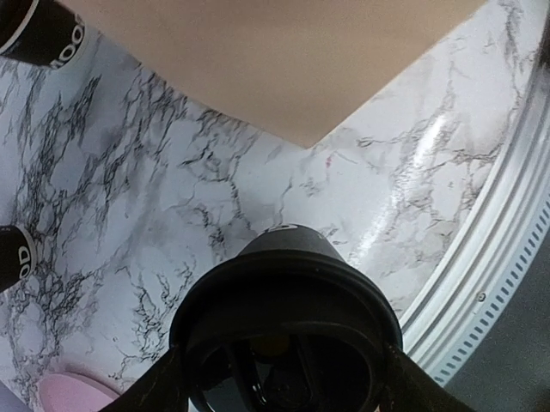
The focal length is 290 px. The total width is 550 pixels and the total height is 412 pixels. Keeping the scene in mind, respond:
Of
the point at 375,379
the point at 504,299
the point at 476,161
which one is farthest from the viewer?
the point at 504,299

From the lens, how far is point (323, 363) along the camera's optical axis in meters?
0.084

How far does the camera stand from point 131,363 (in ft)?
0.882

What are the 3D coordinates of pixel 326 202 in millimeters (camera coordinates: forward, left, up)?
(244, -39, 8)

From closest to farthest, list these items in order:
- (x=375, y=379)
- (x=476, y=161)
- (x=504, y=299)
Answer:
(x=375, y=379)
(x=476, y=161)
(x=504, y=299)

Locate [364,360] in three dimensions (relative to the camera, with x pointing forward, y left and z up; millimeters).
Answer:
(79, -26, -46)

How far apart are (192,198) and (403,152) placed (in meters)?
0.190

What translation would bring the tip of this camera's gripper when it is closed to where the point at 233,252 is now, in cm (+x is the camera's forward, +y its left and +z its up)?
(15.7, 4.2, 1.7)

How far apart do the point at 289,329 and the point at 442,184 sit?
23.1 cm

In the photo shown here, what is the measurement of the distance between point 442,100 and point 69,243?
0.402 m

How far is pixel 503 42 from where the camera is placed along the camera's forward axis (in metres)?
0.219

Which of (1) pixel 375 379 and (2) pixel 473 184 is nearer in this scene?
(1) pixel 375 379

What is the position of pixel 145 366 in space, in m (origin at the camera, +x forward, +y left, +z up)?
(0.269, 0.151, -0.173)

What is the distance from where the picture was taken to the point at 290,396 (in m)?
0.088

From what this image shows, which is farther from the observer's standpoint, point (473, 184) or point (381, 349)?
point (473, 184)

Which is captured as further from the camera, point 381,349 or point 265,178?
point 265,178

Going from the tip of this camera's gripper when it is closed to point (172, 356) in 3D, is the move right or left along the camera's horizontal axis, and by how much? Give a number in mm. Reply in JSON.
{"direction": "left", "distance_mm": 35}

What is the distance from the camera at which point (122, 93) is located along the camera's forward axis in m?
0.233

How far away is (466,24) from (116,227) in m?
0.413

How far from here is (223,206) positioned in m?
0.245

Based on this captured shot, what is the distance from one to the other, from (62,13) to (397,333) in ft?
1.103

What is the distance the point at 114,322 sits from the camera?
10.33 inches

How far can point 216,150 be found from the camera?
239 millimetres

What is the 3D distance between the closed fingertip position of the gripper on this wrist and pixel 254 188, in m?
0.168

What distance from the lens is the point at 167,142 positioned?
0.239 metres

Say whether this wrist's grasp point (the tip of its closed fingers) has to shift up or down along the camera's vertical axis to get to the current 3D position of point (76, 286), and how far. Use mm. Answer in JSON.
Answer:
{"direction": "down", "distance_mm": 29}

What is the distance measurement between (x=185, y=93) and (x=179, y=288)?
0.178 m
